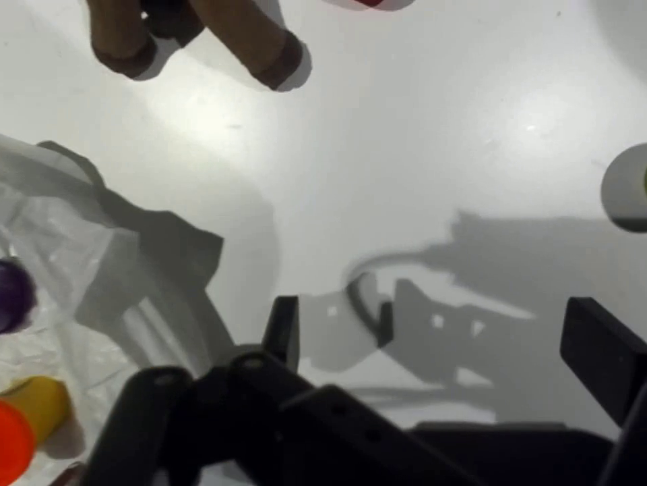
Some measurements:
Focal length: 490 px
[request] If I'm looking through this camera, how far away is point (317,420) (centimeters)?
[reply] About 8.8 centimeters.
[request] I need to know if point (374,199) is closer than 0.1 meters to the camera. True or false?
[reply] False.
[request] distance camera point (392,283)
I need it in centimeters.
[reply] About 30.5 centimeters.
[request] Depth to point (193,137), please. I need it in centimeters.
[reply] About 30.0 centimeters.
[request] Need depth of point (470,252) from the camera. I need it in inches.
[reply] About 11.8 inches.
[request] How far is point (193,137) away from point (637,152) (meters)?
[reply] About 0.263 meters.
